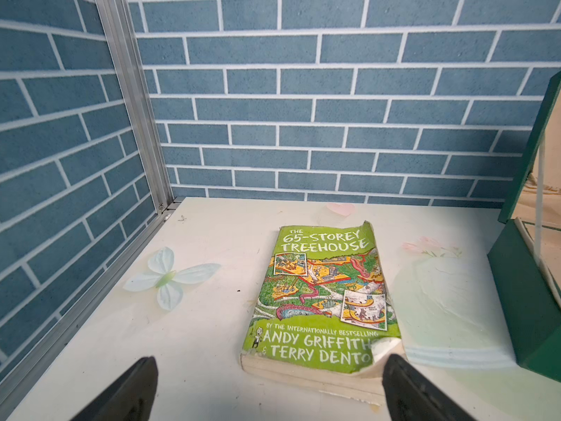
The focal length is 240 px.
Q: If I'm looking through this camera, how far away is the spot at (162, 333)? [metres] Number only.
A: 0.229
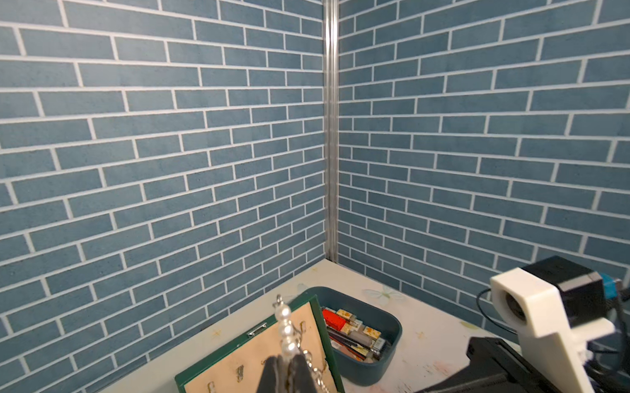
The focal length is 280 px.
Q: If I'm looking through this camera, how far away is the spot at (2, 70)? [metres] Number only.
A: 0.371
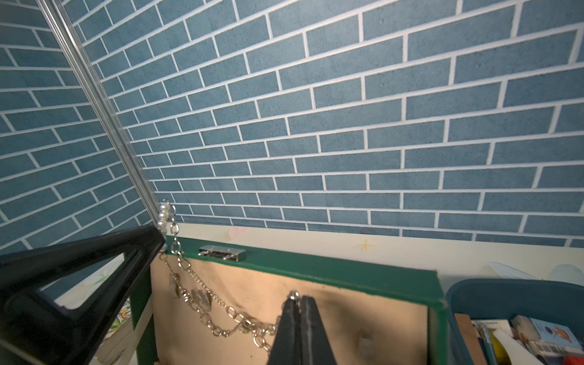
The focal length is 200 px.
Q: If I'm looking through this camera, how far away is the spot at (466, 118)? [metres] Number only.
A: 0.322
